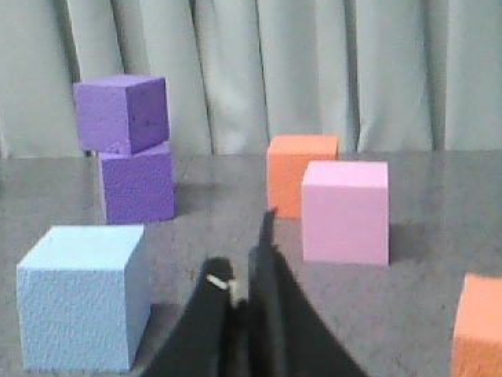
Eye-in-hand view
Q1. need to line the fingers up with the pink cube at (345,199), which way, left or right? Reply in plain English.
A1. Easy: right.

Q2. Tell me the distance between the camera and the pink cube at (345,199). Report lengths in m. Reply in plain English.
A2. 0.484 meters or so.

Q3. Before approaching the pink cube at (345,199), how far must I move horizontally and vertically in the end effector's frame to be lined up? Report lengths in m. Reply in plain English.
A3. Shift 0.075 meters right and 0.151 meters down.

